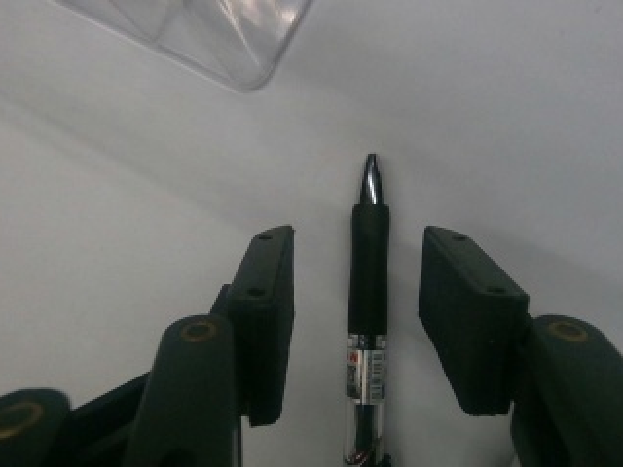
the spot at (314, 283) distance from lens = 14 centimeters
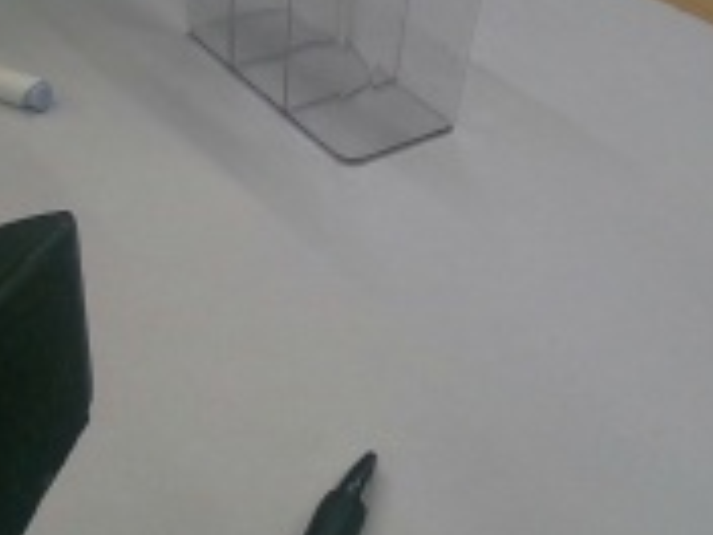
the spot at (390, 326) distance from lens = 27 centimeters
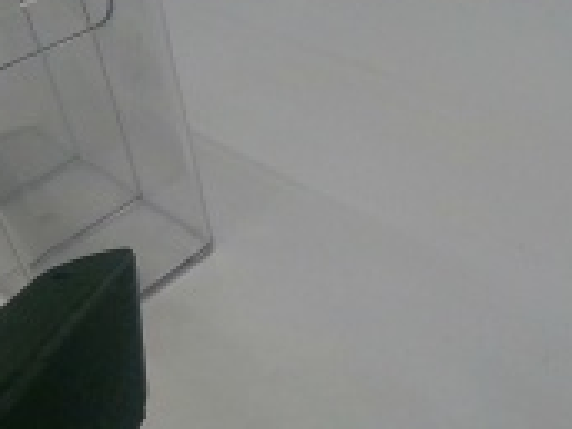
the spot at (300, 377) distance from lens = 20 centimeters
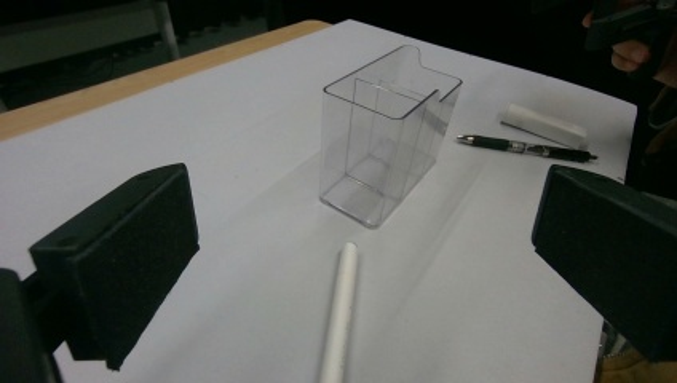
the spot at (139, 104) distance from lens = 40 centimeters
